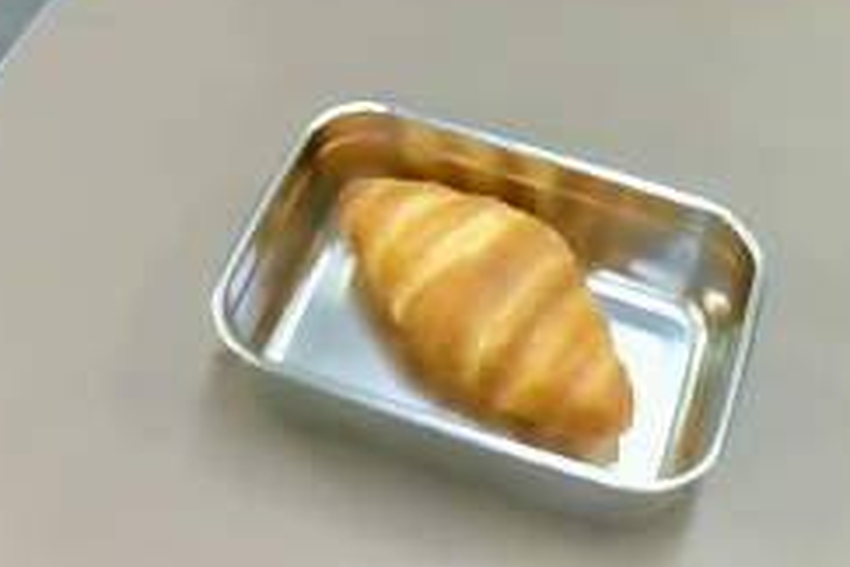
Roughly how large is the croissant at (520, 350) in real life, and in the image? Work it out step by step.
True span ~ 12.7 cm
Edge pixels: (408, 182), (588, 452)
Span in the image = sqrt((588 - 408)**2 + (452 - 182)**2) = 324 px
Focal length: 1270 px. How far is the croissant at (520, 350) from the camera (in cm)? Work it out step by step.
Depth = focal length * true span / span in the image = 1270 * 12.7 / 324 = 49.8 cm
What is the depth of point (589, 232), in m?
0.51
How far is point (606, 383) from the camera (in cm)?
46.5
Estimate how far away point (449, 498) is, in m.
0.46
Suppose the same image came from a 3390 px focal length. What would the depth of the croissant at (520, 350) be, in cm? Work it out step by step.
Depth = focal length * true span / span in the image = 3390 * 12.7 / 324 = 132.9 cm
